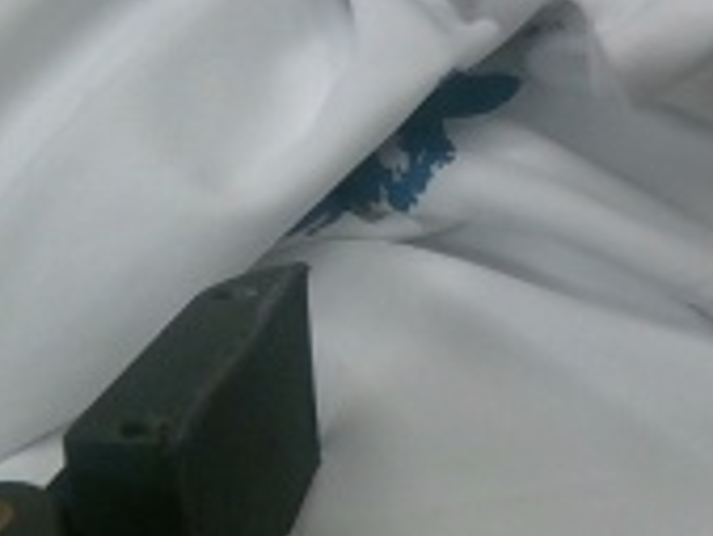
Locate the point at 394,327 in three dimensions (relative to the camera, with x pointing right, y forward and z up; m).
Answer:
(0.005, 0.107, -0.007)

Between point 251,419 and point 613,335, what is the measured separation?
0.040 m

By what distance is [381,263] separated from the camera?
0.113 metres

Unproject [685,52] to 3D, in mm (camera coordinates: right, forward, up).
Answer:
(33, 87, 22)

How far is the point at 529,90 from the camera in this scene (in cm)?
11.8

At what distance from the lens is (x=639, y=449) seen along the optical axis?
9.1cm

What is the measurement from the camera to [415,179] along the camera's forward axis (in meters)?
0.118

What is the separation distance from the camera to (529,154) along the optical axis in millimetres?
111

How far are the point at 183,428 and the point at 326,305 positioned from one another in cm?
4.7

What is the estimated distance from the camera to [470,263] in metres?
0.109

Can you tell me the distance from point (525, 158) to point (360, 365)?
0.032 meters

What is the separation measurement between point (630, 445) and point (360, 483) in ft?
0.097

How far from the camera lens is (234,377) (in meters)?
0.077

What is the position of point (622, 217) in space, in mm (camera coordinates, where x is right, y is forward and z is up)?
(30, 101, 6)

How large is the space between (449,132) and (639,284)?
0.034m

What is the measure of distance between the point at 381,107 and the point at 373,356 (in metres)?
0.031

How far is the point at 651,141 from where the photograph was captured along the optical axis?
10.3 cm

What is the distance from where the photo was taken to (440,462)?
9.9 centimetres
